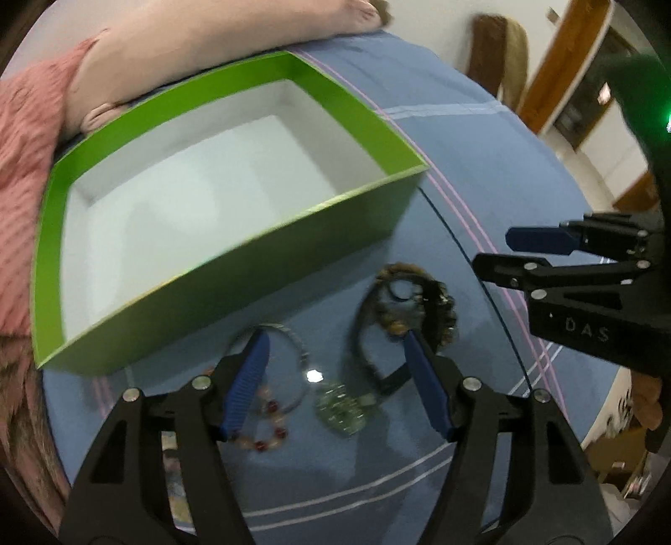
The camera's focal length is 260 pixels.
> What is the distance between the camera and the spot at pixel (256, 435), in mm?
about 135 mm
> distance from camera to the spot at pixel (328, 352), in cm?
about 16.2 cm
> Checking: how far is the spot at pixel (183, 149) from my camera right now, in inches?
about 8.7 in
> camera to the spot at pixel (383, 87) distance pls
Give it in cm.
about 30.2 cm
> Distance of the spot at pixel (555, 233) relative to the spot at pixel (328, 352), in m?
about 0.170 m
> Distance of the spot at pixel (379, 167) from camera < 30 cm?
yes
